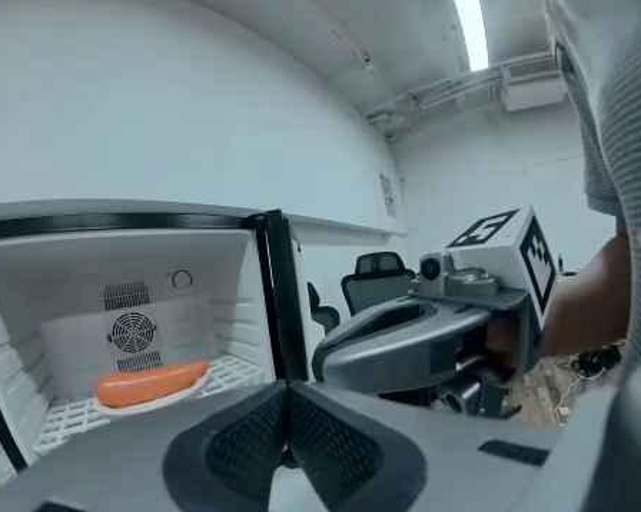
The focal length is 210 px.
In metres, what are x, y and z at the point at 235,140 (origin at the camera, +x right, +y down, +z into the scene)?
(-0.414, -0.599, 0.982)

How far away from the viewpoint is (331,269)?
154.6 cm

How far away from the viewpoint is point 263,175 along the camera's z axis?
3.622ft

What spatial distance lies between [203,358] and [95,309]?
9.98 inches

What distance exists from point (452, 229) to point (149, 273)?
3.221 m

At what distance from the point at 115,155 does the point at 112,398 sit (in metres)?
0.822

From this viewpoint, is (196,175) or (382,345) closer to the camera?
(382,345)

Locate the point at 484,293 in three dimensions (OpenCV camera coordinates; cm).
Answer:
(10.3, 2.1, 12.1)

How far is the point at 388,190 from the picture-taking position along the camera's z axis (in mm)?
2660

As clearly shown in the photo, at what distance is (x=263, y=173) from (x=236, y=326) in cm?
95.2

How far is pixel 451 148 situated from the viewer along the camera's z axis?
2697mm

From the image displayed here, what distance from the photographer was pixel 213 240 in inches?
12.11

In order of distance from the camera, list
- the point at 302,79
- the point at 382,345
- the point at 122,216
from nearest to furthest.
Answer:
1. the point at 382,345
2. the point at 122,216
3. the point at 302,79

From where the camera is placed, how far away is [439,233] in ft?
9.358

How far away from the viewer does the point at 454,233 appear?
8.992 feet

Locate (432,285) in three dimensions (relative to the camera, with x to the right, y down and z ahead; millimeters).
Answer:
(89, 22, 165)

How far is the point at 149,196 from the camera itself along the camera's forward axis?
0.634m

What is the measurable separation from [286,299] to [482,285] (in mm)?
264

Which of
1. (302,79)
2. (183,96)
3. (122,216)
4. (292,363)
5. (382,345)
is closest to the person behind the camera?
(382,345)

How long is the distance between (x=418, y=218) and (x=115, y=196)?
128.37 inches

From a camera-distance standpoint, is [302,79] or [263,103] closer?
[263,103]

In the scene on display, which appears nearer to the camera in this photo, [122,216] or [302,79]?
[122,216]

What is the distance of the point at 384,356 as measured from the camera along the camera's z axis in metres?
0.102
